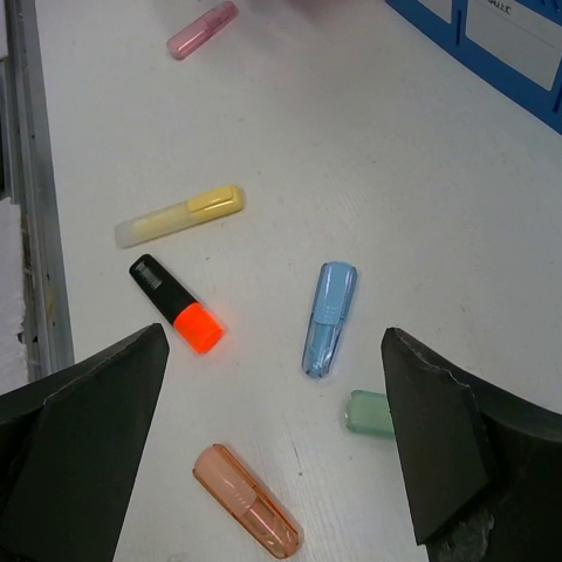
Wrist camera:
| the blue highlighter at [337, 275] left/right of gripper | right |
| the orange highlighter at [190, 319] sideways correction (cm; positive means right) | -7 |
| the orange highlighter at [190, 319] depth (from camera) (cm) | 35 |
